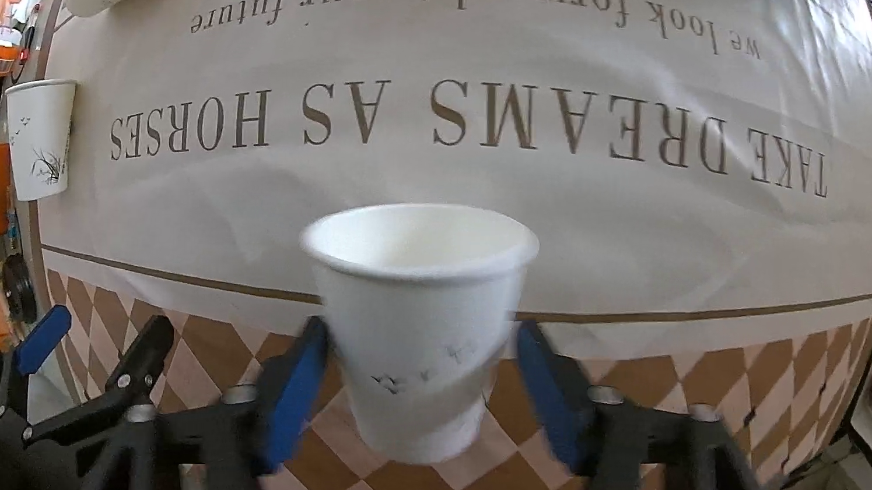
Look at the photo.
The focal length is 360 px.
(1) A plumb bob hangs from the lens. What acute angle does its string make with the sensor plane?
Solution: 78 degrees
